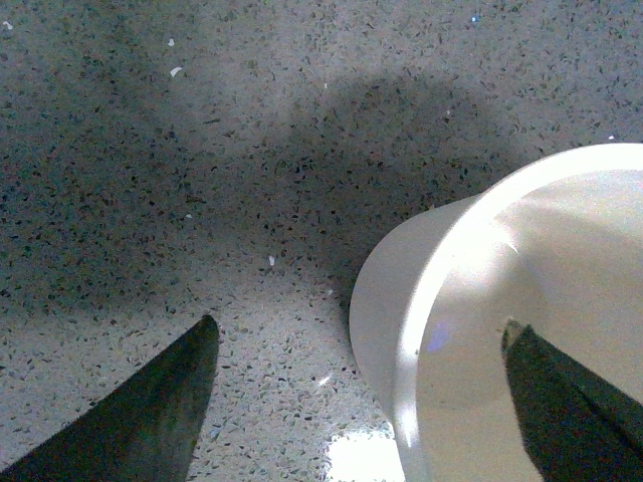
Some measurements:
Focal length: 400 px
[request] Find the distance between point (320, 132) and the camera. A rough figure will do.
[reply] 15 cm.
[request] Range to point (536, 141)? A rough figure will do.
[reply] 16 cm.
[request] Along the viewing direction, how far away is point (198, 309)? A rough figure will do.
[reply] 15 cm.
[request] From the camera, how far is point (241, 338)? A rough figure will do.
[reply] 15 cm.
